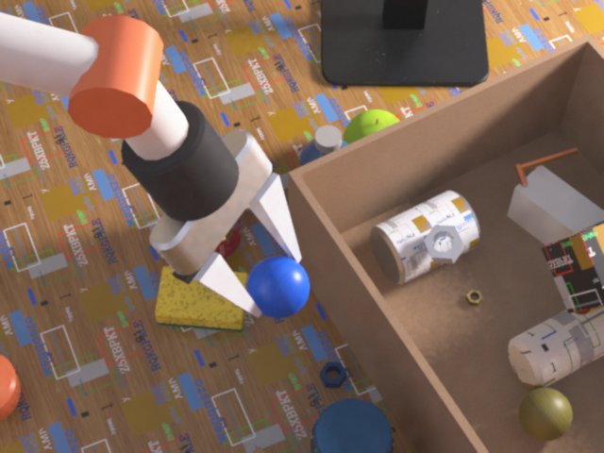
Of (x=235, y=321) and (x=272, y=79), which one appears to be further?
(x=272, y=79)

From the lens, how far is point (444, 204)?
54.36 inches

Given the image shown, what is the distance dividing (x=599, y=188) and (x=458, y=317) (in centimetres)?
25.9

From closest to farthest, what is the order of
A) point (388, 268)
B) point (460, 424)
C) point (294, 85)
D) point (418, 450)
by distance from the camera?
point (460, 424) < point (418, 450) < point (388, 268) < point (294, 85)

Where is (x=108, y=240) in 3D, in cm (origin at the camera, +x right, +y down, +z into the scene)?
(-23.2, 1.6, 144.0)

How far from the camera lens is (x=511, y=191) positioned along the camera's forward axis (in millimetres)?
1479

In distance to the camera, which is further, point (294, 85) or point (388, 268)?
point (294, 85)

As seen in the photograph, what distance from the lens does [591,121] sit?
1.46 metres

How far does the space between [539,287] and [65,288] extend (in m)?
0.55

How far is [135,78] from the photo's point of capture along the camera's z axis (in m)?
0.82

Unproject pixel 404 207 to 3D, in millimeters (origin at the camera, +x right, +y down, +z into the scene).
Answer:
(125, -24, 1465)

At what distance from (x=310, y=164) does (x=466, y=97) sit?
19.8 centimetres

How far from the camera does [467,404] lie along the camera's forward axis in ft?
4.36

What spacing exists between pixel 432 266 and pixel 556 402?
0.700ft

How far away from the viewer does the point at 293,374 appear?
1.35m

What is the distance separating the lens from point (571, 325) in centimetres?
131.2

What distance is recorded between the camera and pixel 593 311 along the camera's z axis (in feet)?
4.33

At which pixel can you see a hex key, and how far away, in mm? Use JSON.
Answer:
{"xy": [540, 163], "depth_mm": 1413}
